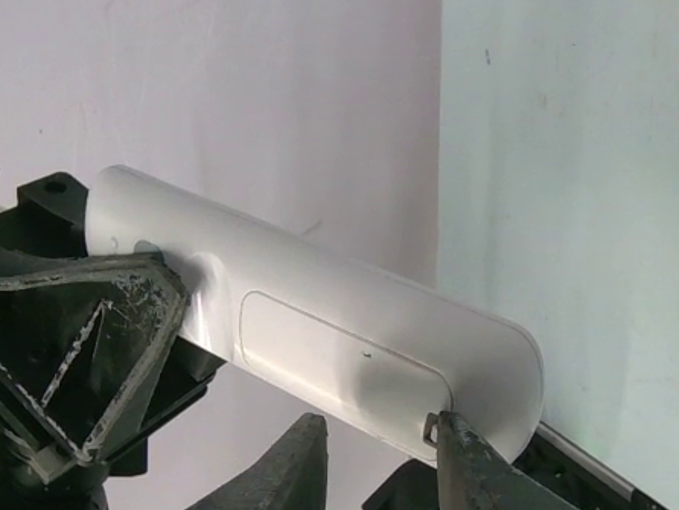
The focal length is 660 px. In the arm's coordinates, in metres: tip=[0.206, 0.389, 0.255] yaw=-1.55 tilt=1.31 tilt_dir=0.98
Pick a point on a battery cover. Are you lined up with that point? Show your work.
Battery cover: at (343, 353)
Going straight down, the gripper lands at: (404, 423)
Error right in the picture ≈ -0.016 m
Error up in the picture ≈ 0.013 m
Picture right, in the arm's axes = (cos(yaw), sin(yaw)) = (cos(-1.55), sin(-1.55)) = (0.021, -1.000)
Picture up, in the arm's axes = (-sin(yaw), cos(yaw)) = (1.000, 0.021)
Move = error right × picture right + error up × picture up = -0.016 × (0.021, -1.000) + 0.013 × (1.000, 0.021) = (0.013, 0.016) m
New position = tip + move = (0.206, 0.389) + (0.013, 0.016) = (0.219, 0.405) m
Distance to move = √(0.013² + 0.016²) = 0.021 m
Lined up (within 0.02 m)? 0.021 ≥ 0.02, so no
